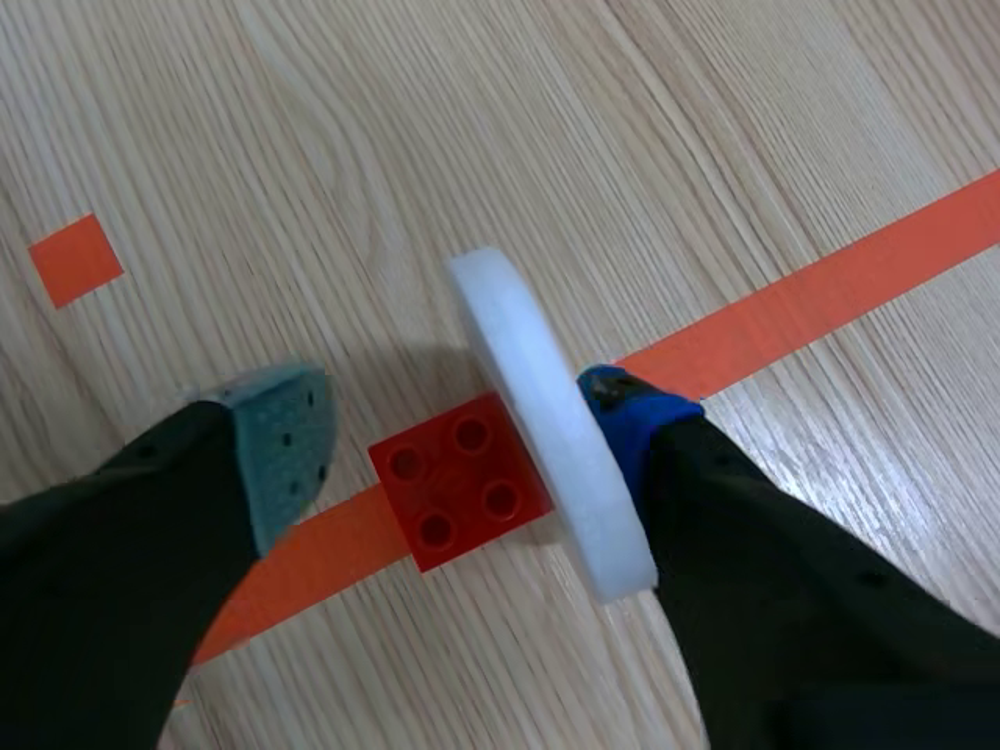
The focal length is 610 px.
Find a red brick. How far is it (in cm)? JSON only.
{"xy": [453, 491], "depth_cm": 14.3}
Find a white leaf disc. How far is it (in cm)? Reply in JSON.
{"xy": [539, 407], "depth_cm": 8.4}
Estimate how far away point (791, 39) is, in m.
0.195
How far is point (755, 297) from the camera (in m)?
0.178
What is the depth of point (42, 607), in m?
0.073
